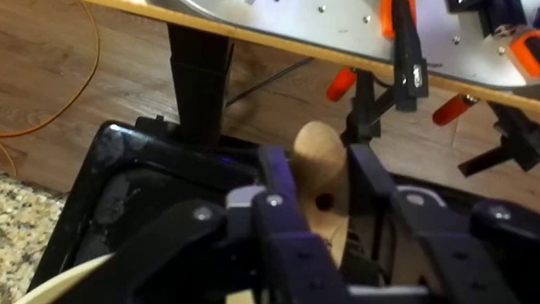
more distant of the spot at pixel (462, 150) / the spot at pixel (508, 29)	The spot at pixel (462, 150)
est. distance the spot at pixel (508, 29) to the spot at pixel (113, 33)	113.8 cm
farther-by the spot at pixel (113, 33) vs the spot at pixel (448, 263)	125.9 cm
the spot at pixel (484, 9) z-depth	45.3 cm
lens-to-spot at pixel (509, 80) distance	45.2 cm
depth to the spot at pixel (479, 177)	141.0 cm
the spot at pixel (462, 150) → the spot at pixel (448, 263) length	141.1 cm
